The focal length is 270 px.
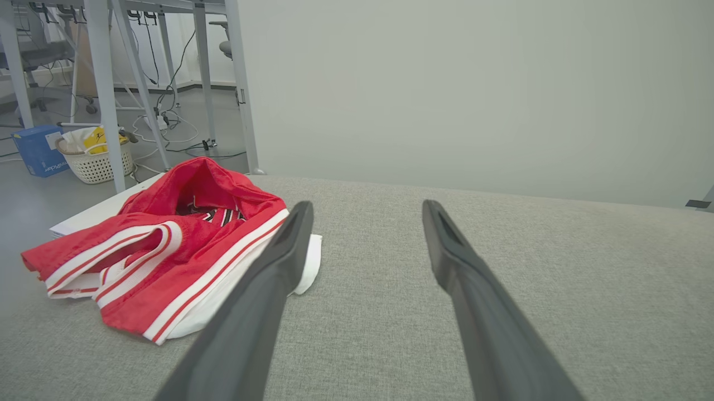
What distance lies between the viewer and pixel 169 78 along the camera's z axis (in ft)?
7.879

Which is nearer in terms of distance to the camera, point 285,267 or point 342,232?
point 285,267

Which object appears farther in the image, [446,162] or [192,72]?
[192,72]

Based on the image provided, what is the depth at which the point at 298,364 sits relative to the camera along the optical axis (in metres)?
0.203

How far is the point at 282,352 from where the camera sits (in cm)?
21.0

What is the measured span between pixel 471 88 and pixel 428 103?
9.3cm

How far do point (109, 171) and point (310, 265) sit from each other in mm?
1351

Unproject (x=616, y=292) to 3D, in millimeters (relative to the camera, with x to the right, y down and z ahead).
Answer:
(268, 105, 269)

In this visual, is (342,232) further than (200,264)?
Yes

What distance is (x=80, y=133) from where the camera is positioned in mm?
1189

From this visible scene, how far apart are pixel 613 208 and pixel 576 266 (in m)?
0.256

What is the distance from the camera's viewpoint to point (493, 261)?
30.0 centimetres

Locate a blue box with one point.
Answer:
(36, 148)

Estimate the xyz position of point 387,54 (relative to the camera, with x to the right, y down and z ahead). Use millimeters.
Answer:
(67, -292, 577)

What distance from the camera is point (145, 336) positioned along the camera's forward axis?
8.08 inches

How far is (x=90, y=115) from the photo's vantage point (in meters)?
1.914

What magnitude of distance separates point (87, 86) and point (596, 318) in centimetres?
295.9

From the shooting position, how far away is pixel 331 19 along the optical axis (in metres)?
0.557
